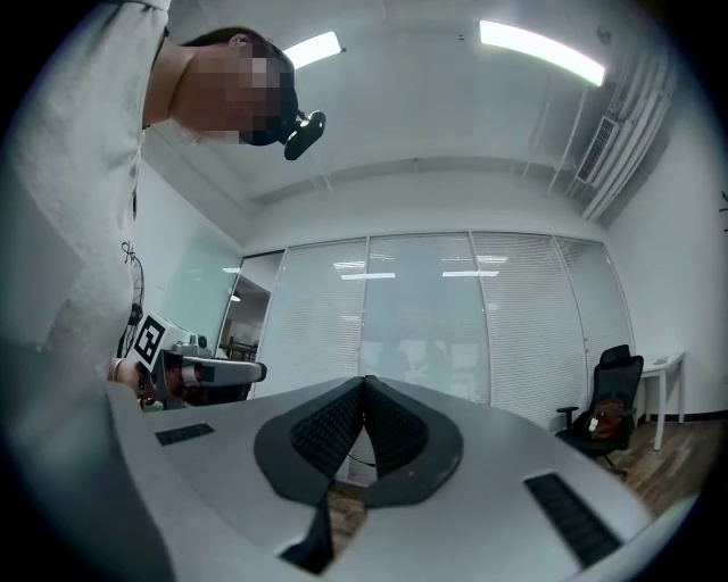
Q: Let me know the depth of pixel 297,402. I need it in cm. Leave out the unit.
A: 7
Q: Which one is less deep in the scene, pixel 366,279 or pixel 231,238?
A: pixel 366,279
Q: farther from camera: pixel 487,431 or pixel 437,234?
A: pixel 437,234
Q: What's the distance between pixel 239,315 and pixel 437,234, in cm? Leave out the unit.
A: 267
